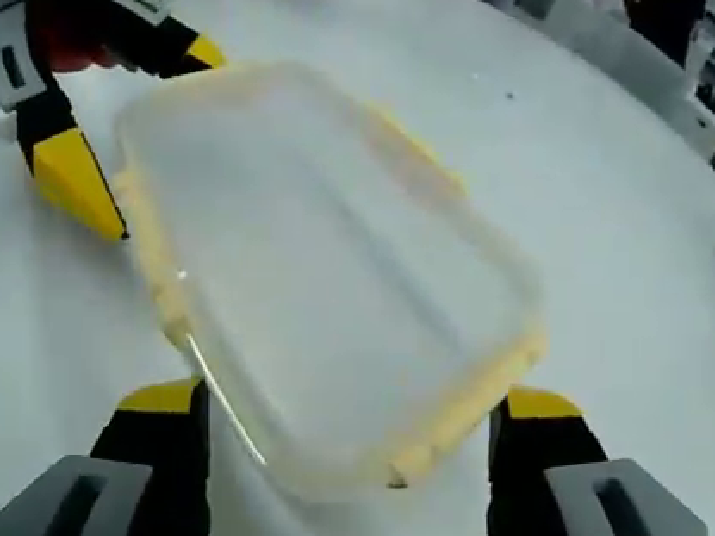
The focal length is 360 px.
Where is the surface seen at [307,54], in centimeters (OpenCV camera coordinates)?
(-5.1, -21.9, 32.8)

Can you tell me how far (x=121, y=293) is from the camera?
0.152m

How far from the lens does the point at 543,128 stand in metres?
0.340

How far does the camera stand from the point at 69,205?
0.327 ft

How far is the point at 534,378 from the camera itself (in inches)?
6.77

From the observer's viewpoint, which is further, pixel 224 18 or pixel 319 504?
pixel 224 18

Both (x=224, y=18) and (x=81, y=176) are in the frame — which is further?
(x=224, y=18)

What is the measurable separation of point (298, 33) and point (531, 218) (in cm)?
33.1

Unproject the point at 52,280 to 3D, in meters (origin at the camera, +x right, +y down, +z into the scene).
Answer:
(-0.160, 0.012, 0.144)

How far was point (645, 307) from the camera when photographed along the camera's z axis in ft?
0.715

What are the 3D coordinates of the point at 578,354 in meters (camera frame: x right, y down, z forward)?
(0.130, 0.054, 0.184)

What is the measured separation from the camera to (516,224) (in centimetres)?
23.6

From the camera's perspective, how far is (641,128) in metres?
0.476

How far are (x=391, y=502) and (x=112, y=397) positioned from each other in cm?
12.4

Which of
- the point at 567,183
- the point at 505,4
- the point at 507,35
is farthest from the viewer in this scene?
the point at 505,4

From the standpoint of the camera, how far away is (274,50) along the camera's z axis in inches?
12.66

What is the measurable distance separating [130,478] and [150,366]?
0.308 ft

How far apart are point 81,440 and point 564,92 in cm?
64.5

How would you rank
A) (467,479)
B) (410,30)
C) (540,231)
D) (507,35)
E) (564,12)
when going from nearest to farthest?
1. (467,479)
2. (540,231)
3. (410,30)
4. (507,35)
5. (564,12)

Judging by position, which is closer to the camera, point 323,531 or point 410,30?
point 323,531

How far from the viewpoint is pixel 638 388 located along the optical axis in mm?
176

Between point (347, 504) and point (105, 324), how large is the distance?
13.2 cm

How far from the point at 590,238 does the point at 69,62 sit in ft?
1.233
